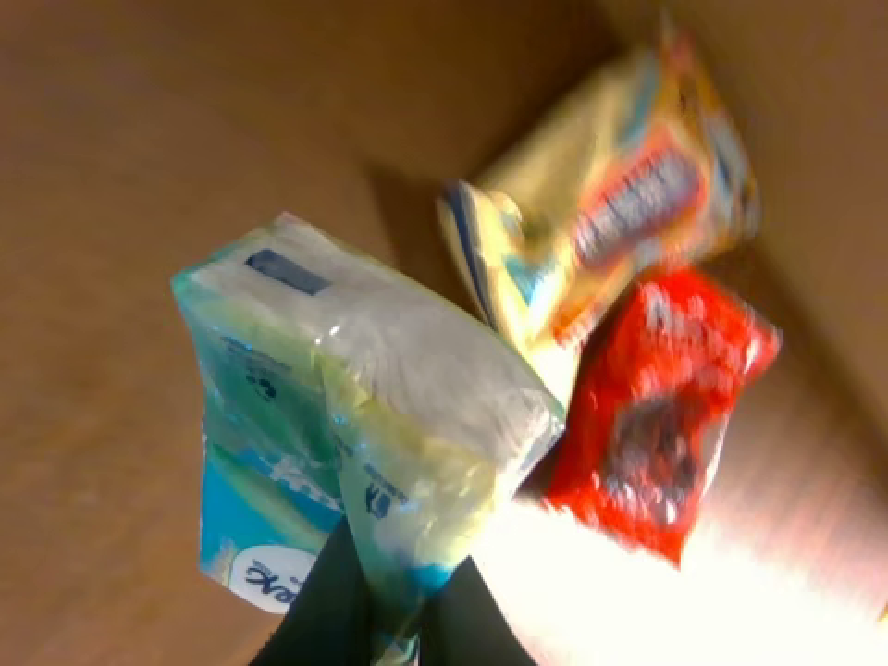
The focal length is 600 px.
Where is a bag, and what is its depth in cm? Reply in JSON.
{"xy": [692, 345], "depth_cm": 33.1}
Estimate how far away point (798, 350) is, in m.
0.442
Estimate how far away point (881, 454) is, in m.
0.476
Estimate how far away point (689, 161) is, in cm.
34.3
